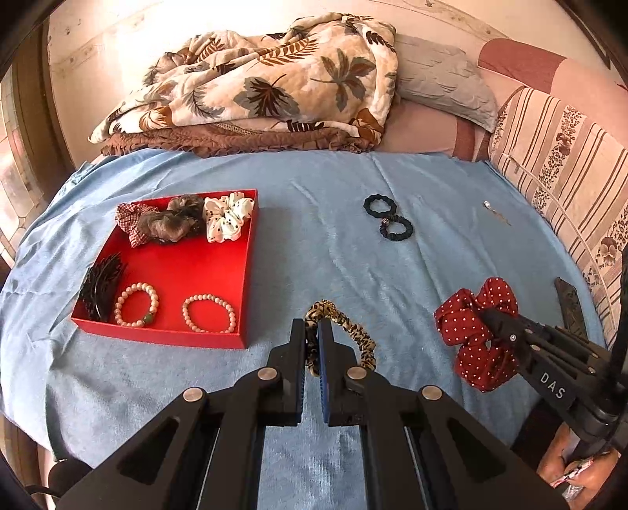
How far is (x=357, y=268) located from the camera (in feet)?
1.006

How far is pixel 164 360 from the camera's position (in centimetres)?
20.4

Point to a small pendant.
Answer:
(495, 212)

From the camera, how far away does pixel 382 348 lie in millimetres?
232

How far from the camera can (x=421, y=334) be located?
0.794 ft

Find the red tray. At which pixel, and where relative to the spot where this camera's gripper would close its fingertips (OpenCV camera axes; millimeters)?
(247,251), offset (-73, -47, 137)

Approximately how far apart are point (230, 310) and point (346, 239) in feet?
0.613

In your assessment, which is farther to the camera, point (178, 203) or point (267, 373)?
point (178, 203)

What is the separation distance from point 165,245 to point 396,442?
360 mm

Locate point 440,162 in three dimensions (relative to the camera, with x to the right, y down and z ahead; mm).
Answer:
(357, -277, 556)

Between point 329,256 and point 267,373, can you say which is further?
point 329,256

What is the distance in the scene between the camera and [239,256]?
30.2 centimetres

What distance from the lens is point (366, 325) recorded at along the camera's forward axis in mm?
251

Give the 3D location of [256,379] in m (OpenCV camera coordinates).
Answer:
(-0.019, 0.040, 0.074)

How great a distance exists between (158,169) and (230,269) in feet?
1.281

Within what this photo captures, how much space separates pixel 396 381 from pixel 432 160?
58.4 centimetres

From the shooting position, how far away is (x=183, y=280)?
27.2 cm

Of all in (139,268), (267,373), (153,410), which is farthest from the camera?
(139,268)

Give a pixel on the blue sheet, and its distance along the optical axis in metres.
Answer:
(334, 259), 0.315 metres

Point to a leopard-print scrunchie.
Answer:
(355,337)

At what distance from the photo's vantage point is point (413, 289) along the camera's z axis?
0.939 ft
